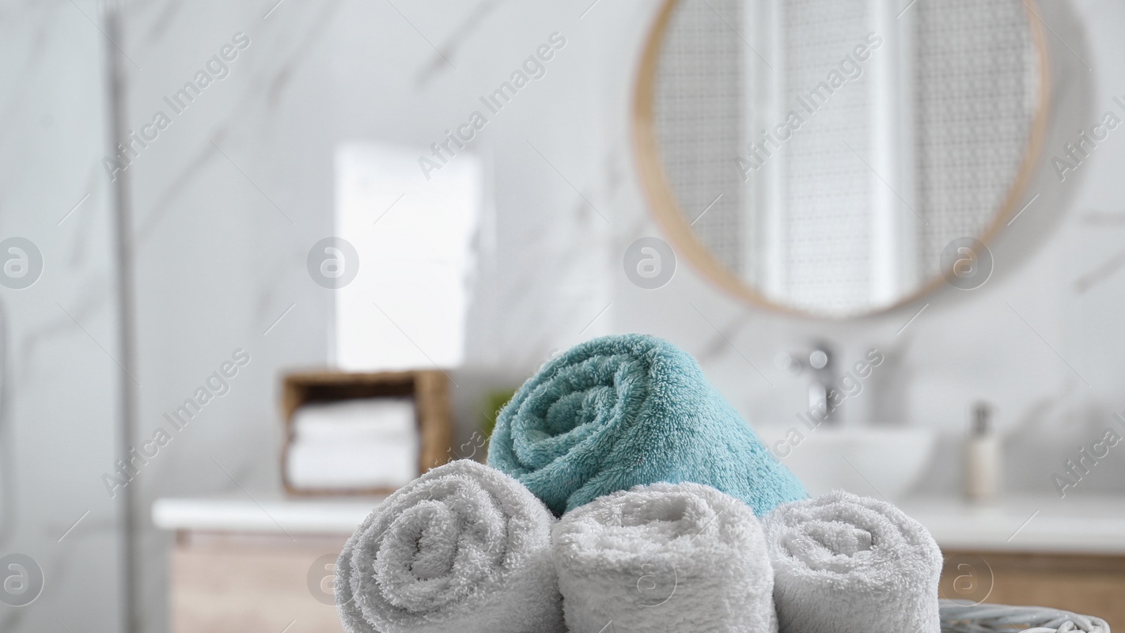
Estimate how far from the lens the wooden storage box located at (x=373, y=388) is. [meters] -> 2.38m.
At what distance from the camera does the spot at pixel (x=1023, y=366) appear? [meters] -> 2.20m.
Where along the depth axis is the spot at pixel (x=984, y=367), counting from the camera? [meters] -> 2.21m.
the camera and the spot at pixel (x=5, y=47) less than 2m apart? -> No.
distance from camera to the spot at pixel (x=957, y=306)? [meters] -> 2.21m.
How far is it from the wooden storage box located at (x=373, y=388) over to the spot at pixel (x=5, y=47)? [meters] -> 0.83m.
